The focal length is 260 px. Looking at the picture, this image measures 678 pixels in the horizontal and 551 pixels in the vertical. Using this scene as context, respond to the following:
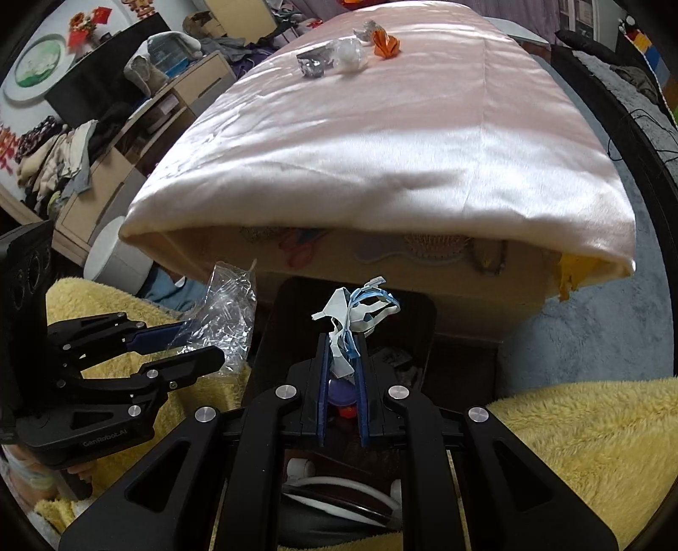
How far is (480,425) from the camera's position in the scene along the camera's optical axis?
0.060 metres

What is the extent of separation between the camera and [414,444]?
0.186ft

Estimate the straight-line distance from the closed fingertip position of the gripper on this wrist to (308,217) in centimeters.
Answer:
8.9

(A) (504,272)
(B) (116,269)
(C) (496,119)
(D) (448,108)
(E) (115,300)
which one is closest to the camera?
(C) (496,119)

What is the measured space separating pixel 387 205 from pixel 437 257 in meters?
0.153

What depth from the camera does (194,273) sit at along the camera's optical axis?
44.3cm

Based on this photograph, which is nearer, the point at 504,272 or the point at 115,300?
the point at 504,272

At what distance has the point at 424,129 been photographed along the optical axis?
0.465 ft

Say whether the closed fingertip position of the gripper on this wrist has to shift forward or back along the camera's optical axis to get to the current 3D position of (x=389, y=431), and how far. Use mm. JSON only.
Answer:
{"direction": "back", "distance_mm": 62}

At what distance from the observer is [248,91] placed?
0.319 meters

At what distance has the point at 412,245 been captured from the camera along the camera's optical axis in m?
0.282

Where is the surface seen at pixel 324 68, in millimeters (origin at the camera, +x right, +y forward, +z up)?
(-17, 257, 272)

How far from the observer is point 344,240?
32.5cm

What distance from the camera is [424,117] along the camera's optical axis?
0.151 metres

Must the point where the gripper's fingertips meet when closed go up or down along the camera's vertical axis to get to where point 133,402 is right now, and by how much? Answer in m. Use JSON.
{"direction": "down", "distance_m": 0.024}

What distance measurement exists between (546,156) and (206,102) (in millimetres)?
1840

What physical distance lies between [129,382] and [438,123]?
23.9 cm

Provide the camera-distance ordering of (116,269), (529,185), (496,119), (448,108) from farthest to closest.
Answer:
(116,269) > (448,108) > (496,119) > (529,185)

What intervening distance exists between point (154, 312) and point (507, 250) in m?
0.471

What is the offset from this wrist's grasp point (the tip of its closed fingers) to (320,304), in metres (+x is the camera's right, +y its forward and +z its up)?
(-0.021, 0.176, 0.006)

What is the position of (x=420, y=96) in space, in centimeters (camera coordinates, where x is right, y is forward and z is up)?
(6.8, 16.9, 15.1)

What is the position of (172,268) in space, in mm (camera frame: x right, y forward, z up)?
(-299, 404, 18)

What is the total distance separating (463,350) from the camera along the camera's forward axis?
0.421 m

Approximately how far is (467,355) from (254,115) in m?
0.495

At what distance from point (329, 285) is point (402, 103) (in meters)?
0.214

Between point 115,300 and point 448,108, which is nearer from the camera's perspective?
point 448,108

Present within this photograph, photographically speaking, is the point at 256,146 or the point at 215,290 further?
the point at 256,146
